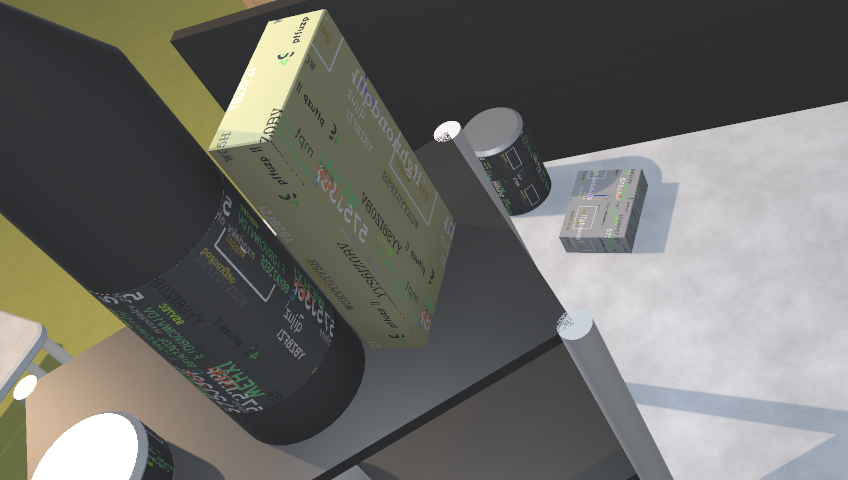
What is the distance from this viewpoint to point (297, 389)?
1.695 feet

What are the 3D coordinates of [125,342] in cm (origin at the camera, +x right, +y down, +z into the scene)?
(-21.1, 7.2, 66.6)

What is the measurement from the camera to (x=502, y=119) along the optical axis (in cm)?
103.8

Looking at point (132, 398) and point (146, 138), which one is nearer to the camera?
point (146, 138)

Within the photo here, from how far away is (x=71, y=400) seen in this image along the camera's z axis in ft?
2.137

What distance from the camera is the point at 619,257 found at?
0.995 m

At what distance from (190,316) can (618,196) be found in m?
0.643

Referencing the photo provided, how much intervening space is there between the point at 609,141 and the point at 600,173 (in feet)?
0.612

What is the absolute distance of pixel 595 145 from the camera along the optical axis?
4.011ft

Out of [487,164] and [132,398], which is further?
[487,164]

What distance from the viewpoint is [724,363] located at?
0.869 metres

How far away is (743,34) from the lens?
105.8 cm

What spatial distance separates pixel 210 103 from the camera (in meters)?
3.349

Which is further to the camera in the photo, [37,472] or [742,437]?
[742,437]

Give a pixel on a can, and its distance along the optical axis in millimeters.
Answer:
[509, 159], 1024 millimeters

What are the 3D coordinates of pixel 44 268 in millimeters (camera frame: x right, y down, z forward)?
(-1256, 94, 3128)

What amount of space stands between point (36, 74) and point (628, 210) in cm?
71.6

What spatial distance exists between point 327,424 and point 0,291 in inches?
115.74
